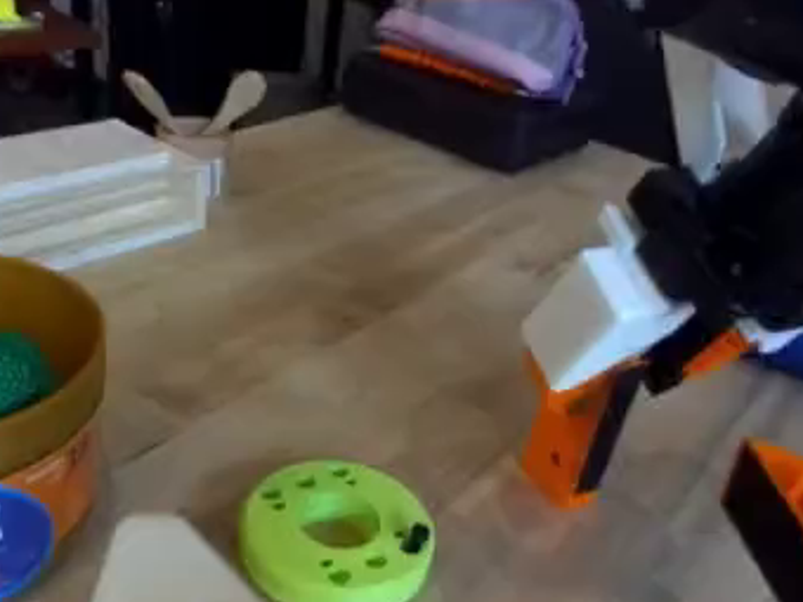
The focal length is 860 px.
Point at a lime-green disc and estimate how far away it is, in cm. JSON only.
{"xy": [334, 527], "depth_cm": 40.5}
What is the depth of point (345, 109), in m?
0.967
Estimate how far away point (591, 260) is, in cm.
34.3
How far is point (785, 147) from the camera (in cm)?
29.1
